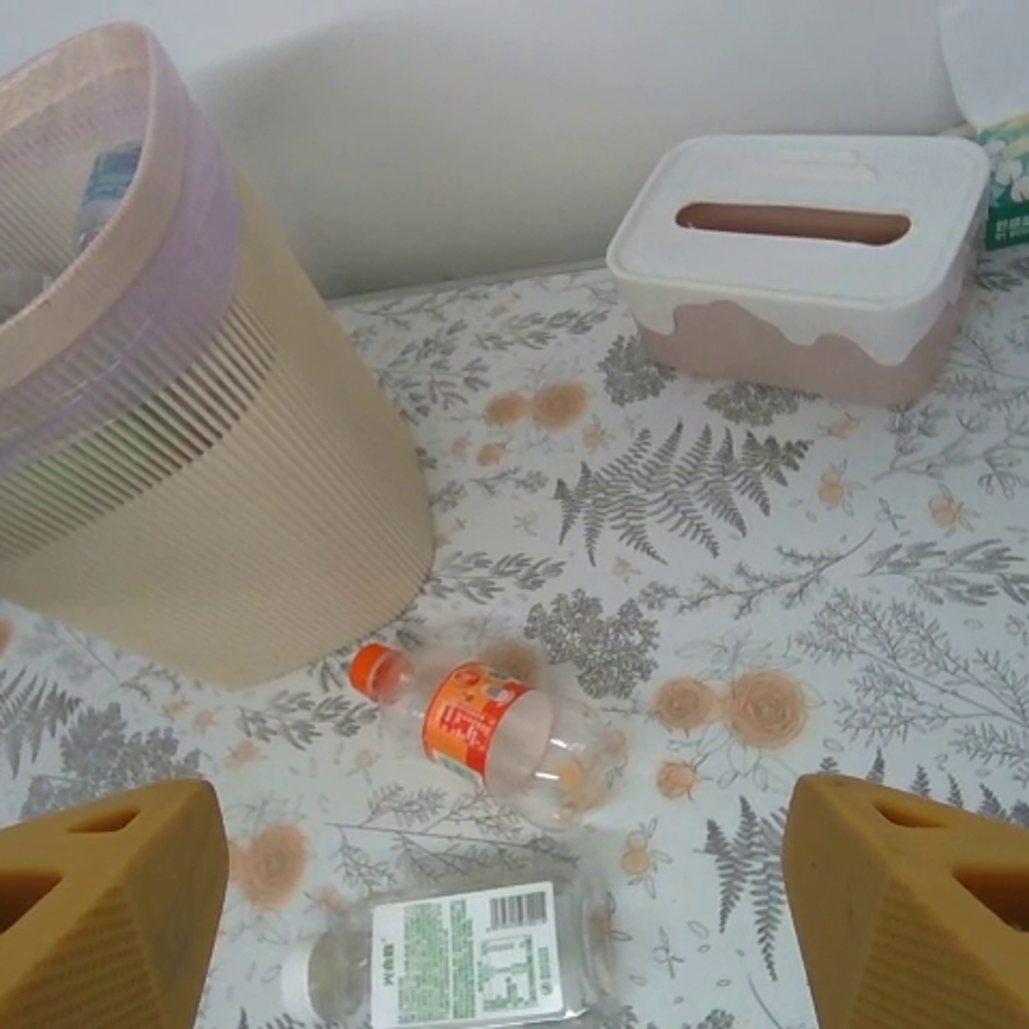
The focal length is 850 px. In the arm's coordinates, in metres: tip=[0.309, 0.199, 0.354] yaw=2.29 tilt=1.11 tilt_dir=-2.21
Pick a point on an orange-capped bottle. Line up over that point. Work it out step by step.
Orange-capped bottle: at (528, 744)
Going straight down, the gripper lands at: (824, 1018)
Gap right in the picture ≈ -0.108 m
Gap up in the picture ≈ 0.115 m
Picture right, in the arm's axes = (cos(yaw), sin(yaw)) = (cos(2.29), sin(2.29)) = (-0.659, 0.752)
Picture up, in the arm's axes = (-sin(yaw), cos(yaw)) = (-0.752, -0.659)
Move = gap right × picture right + gap up × picture up = -0.108 × (-0.659, 0.752) + 0.115 × (-0.752, -0.659) = (-0.015, -0.157) m
Target = tip + move = (0.309, 0.199) + (-0.015, -0.157) = (0.294, 0.042) m
Distance to move = √((-0.015)² + (-0.157)²) = 0.158 m
Lined up before moving (within 0.02 m)? 0.158 ≥ 0.02, so no
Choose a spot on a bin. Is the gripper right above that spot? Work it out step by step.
Bin: at (166, 459)
Going straight down, the gripper lands at: (824, 1018)
Gap right in the picture ≈ -0.218 m
Gap up in the picture ≈ 0.214 m
Picture right, in the arm's axes = (cos(yaw), sin(yaw)) = (cos(2.29), sin(2.29)) = (-0.659, 0.752)
Picture up, in the arm's axes = (-sin(yaw), cos(yaw)) = (-0.752, -0.659)
Move = gap right × picture right + gap up × picture up = -0.218 × (-0.659, 0.752) + 0.214 × (-0.752, -0.659) = (-0.017, -0.305) m
Target = tip + move = (0.309, 0.199) + (-0.017, -0.305) = (0.292, -0.106) m
Distance to move = √((-0.017)² + (-0.305)²) = 0.305 m
Lined up (within 0.02 m)? 0.305 ≥ 0.02, so no
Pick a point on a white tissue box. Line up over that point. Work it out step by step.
White tissue box: at (800, 262)
Going straight down, the gripper lands at: (824, 1018)
Gap right in the picture ≈ 0.072 m, after correcting for the viewing angle (in raw pixels, the point is left of the landing spot)
Gap up in the picture ≈ 0.341 m
Picture right, in the arm's axes = (cos(yaw), sin(yaw)) = (cos(2.29), sin(2.29)) = (-0.659, 0.752)
Picture up, in the arm's axes = (-sin(yaw), cos(yaw)) = (-0.752, -0.659)
Move = gap right × picture right + gap up × picture up = 0.072 × (-0.659, 0.752) + 0.341 × (-0.752, -0.659) = (-0.304, -0.171) m
Target = tip + move = (0.309, 0.199) + (-0.304, -0.171) = (0.005, 0.028) m
Distance to move = √((-0.304)² + (-0.171)²) = 0.349 m
Lined up before moving (within 0.02 m)? 0.349 ≥ 0.02, so no
